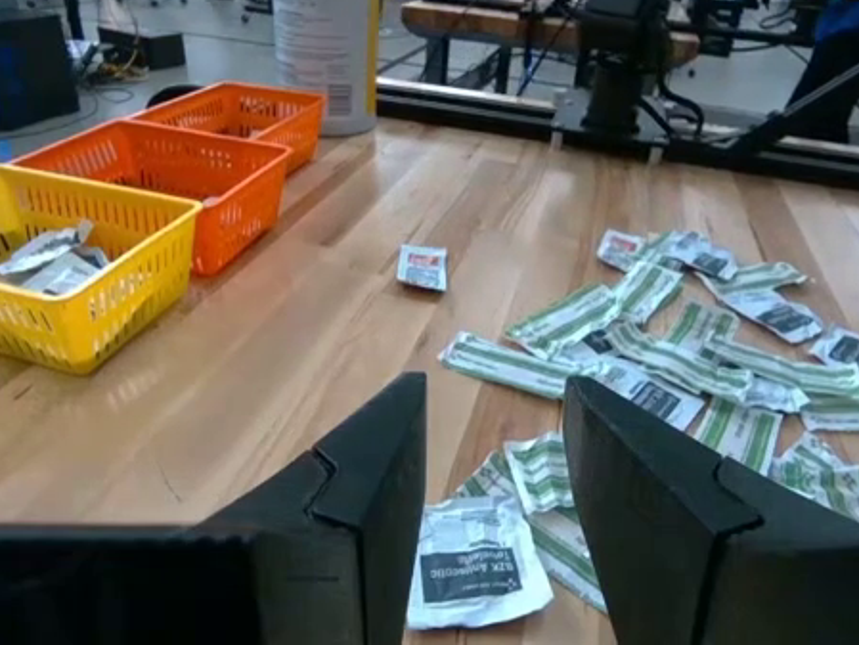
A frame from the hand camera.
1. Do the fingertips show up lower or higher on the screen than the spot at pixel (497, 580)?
Higher
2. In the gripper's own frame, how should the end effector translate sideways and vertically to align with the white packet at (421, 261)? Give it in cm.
2.7 cm left and 6.5 cm down
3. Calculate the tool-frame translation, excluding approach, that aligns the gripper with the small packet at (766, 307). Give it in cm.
20.8 cm right and 8.9 cm down
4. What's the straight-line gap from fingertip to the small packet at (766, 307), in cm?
~37.5 cm
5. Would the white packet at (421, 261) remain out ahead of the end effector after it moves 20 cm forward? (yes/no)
Yes
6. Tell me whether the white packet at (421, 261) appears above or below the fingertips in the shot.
Above
